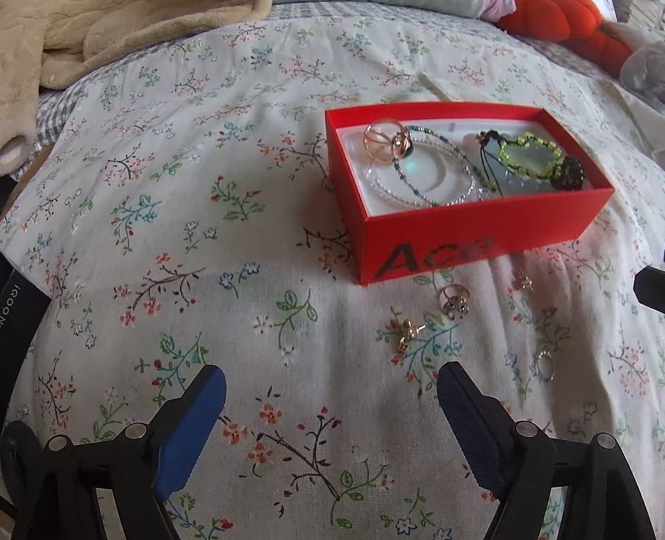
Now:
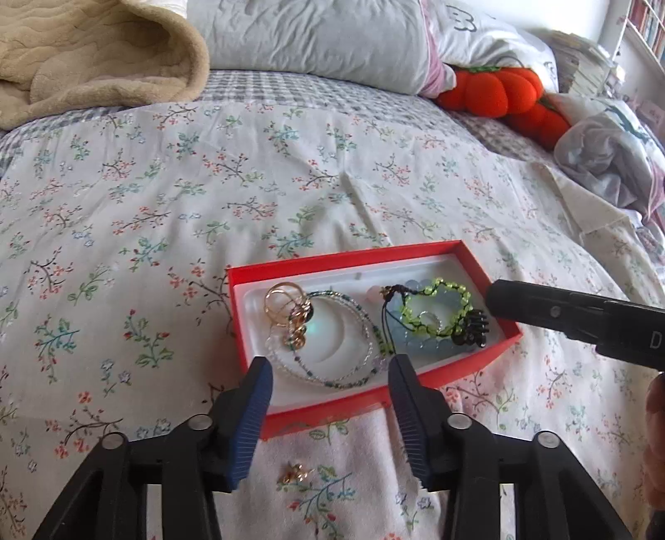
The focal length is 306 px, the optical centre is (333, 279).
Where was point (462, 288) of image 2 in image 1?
[553, 144]
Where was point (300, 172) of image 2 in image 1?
[378, 72]
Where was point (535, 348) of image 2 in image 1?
[623, 230]
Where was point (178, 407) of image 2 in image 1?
[269, 253]
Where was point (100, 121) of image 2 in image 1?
[168, 50]
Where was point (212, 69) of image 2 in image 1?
[271, 4]
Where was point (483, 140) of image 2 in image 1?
[550, 59]
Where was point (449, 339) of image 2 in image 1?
[548, 182]
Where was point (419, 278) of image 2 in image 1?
[510, 134]
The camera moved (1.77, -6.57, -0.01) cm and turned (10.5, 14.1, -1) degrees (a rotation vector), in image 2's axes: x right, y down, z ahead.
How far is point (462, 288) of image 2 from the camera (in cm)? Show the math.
Same point in image 1: (553, 144)
Lens distortion: too large to triangulate
Depth by eye ≈ 20.5 cm
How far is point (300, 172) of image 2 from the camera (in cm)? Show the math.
Same point in image 1: (378, 72)
Lens distortion: too large to triangulate
Depth by eye ≈ 36.9 cm
